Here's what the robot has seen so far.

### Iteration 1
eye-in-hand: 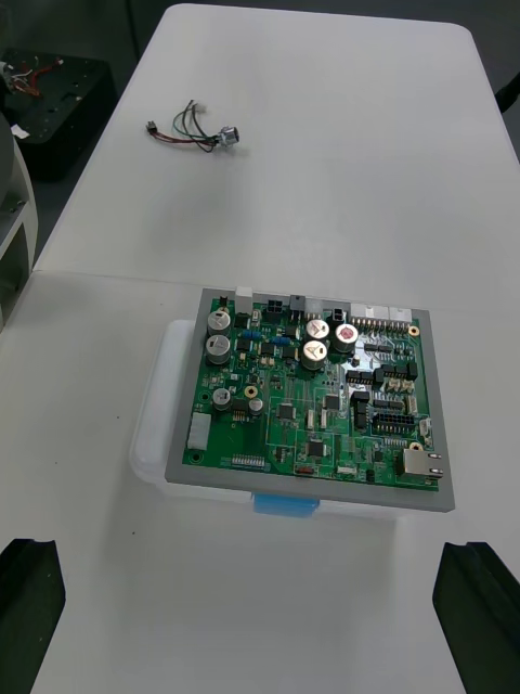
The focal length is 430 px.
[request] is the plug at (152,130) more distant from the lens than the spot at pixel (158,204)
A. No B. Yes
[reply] B

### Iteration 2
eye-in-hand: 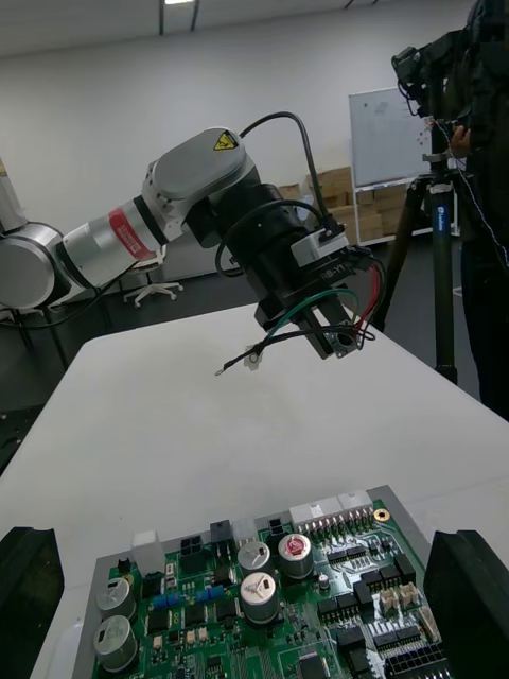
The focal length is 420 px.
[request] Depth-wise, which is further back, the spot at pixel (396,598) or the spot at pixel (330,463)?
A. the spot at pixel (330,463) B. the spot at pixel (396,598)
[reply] A
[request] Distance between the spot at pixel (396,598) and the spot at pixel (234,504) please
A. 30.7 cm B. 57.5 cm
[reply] A

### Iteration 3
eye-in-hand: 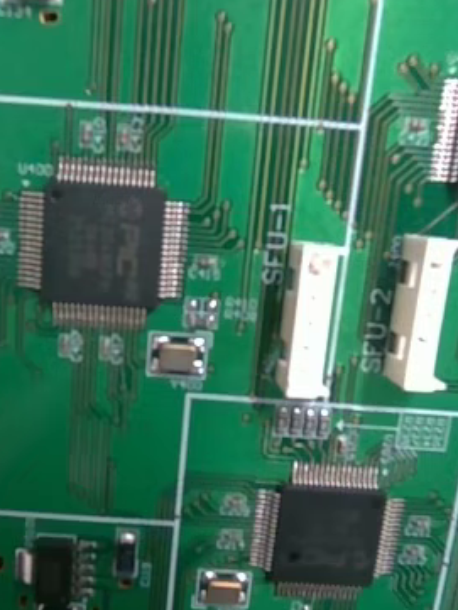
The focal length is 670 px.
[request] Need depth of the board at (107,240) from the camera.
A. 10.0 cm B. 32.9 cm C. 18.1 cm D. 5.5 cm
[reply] D
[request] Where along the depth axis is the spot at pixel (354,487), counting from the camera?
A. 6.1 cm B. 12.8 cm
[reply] A
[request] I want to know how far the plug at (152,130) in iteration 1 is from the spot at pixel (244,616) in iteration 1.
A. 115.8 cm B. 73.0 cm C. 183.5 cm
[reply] B
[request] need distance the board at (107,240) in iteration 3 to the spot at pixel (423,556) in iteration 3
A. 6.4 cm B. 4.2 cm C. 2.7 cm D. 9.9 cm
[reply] B
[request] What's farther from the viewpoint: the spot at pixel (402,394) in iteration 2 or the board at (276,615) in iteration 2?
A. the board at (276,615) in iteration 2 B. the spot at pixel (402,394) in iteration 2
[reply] B
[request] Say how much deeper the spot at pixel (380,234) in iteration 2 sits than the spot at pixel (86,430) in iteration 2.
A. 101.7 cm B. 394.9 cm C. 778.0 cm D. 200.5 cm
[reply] B
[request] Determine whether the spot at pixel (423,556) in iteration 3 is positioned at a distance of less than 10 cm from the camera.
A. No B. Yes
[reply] B
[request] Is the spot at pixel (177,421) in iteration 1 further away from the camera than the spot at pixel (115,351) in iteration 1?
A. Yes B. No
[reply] B
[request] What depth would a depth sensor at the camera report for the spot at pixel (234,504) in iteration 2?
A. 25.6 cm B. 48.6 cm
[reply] B
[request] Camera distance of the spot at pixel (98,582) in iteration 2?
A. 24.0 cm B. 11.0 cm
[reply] A
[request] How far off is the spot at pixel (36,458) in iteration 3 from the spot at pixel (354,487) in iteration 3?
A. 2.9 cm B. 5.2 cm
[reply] A
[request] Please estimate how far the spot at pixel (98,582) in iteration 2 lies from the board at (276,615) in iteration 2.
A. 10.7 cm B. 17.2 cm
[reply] A
